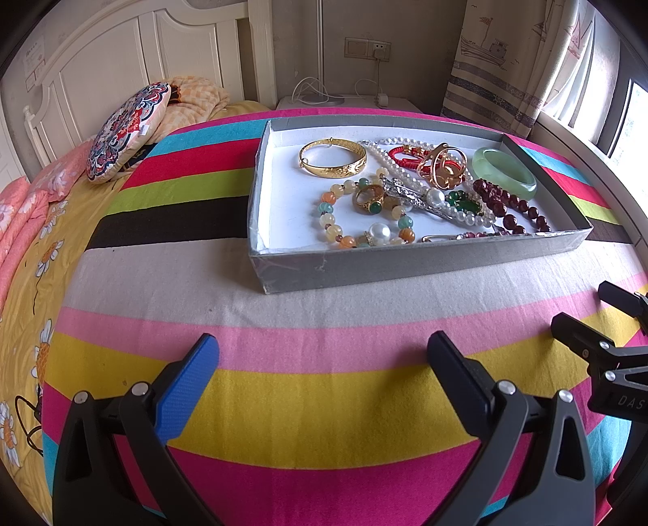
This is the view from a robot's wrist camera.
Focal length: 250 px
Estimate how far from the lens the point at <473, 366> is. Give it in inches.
3.0 inches.
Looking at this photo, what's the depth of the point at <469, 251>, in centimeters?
12.5 centimeters.
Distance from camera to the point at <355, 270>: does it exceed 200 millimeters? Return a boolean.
False
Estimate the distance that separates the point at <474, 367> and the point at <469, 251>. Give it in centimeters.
7.3 centimeters.
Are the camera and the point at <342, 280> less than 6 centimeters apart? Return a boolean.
False
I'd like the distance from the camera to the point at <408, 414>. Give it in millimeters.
95 millimeters.
